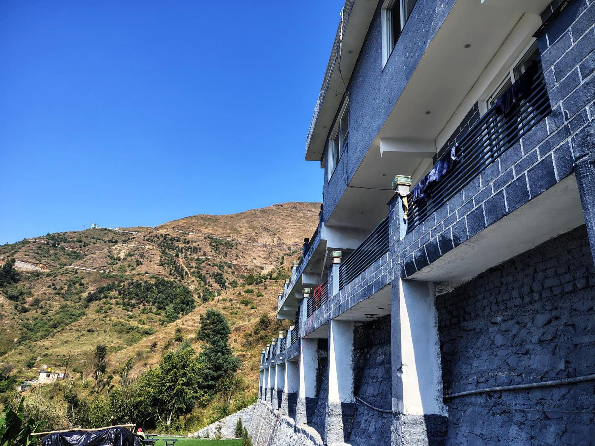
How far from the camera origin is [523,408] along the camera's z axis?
4.81 meters

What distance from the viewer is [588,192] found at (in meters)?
3.15

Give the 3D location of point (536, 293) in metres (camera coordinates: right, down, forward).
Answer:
(2.92, 0.86, 5.07)

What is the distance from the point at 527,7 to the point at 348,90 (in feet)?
25.0

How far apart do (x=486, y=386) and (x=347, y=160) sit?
24.4ft

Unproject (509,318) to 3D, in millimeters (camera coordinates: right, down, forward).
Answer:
(2817, 1267, 5523)

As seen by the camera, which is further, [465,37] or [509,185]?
[465,37]

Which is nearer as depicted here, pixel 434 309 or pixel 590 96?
pixel 590 96

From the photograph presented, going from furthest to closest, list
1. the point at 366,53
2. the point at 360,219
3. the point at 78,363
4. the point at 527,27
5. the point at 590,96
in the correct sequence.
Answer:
the point at 78,363 > the point at 360,219 > the point at 366,53 > the point at 527,27 > the point at 590,96

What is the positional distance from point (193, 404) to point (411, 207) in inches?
1257

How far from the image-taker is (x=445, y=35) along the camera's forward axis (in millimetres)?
6551

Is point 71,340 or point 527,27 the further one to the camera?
point 71,340

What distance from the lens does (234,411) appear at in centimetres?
2898

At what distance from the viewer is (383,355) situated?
9.64 meters

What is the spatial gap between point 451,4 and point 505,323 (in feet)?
15.2

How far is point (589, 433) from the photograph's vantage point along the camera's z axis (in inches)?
153

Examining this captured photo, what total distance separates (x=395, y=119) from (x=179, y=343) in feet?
176

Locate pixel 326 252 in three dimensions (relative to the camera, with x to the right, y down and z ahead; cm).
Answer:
(106, 107, 1502)

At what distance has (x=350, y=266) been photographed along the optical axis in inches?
407

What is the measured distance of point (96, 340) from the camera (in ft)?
225

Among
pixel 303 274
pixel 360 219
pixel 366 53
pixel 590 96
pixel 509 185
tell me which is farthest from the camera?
pixel 303 274

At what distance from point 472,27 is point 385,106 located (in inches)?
102

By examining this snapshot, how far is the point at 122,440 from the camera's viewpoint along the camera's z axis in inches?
539
